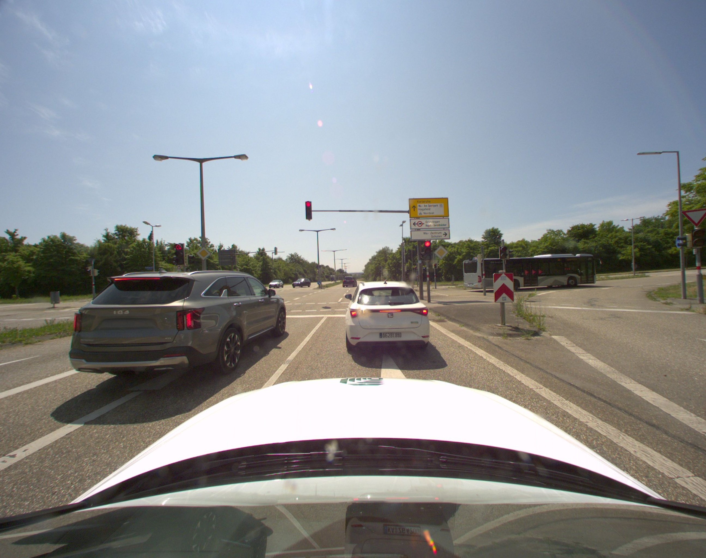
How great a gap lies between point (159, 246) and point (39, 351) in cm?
6027

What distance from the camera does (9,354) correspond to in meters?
5.87

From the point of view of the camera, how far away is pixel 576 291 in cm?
1974

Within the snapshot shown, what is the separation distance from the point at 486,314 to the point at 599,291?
637 inches

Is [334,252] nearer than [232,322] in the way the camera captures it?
No

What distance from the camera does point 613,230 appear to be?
65.0 m

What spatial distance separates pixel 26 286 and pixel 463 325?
62888 mm

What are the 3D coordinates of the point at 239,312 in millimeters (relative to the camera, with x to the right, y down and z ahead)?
(-2094, 607, 4668)

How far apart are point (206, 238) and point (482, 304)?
6702cm

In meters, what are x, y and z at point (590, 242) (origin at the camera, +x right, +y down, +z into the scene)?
(49.82, -7.34, 56.62)

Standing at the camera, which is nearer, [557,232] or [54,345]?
[54,345]

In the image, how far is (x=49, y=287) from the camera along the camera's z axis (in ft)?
139

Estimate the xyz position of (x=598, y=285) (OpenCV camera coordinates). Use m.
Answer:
(22.24, 0.72, 24.38)

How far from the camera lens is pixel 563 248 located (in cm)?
5548

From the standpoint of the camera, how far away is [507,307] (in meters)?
11.0

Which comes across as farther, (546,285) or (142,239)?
(142,239)

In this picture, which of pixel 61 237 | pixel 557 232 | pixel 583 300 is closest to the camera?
pixel 583 300

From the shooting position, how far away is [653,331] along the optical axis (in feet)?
21.0

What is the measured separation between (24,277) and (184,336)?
5443cm

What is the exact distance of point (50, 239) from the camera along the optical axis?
4125 centimetres

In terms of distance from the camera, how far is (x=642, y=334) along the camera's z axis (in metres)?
6.16

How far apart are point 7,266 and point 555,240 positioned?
92205mm

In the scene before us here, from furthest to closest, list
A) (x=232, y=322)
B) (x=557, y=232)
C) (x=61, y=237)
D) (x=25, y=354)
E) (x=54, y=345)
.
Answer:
(x=557, y=232) > (x=61, y=237) > (x=54, y=345) > (x=25, y=354) > (x=232, y=322)
